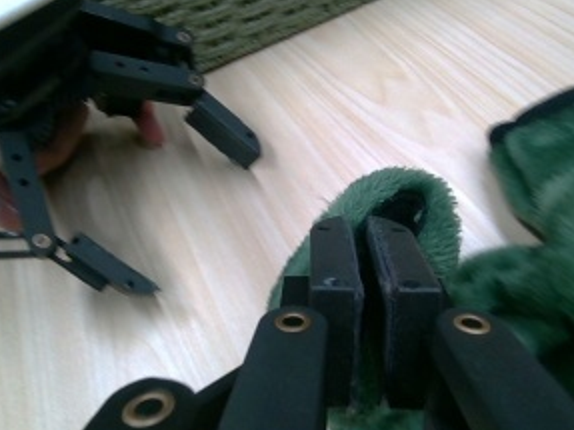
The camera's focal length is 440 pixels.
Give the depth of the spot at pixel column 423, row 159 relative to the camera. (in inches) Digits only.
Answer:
8.5
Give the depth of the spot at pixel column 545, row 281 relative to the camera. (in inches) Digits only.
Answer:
5.2
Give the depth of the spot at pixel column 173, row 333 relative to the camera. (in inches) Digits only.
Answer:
7.5
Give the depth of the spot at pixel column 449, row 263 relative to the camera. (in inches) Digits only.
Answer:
5.5
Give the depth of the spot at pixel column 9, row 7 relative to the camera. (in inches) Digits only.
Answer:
5.7
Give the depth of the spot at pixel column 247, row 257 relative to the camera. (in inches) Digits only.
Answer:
8.1
